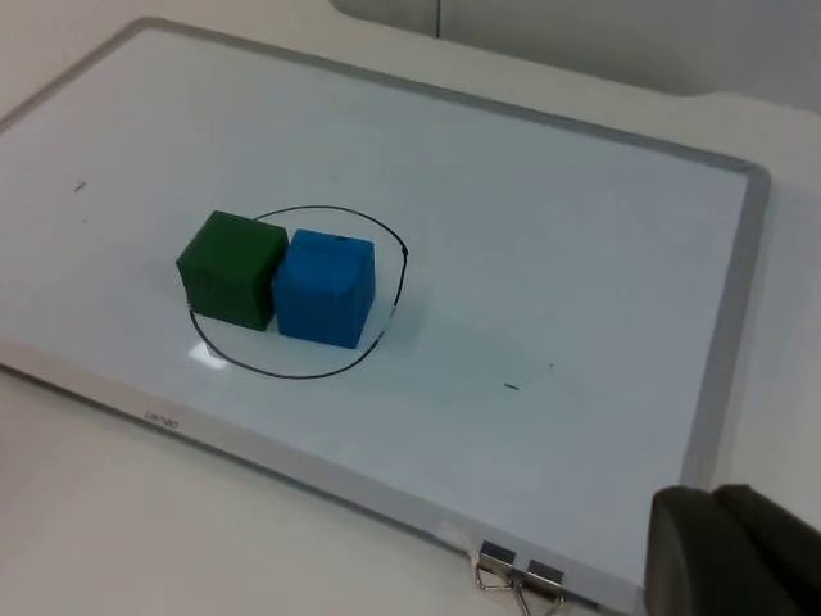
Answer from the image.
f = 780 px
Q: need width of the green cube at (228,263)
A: 56 mm.
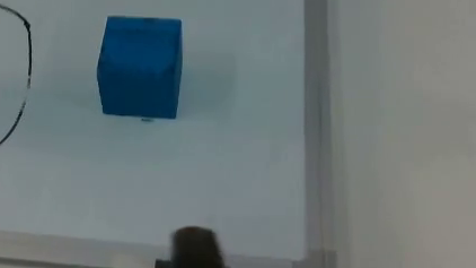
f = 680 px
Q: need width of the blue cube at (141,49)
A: 54 mm.
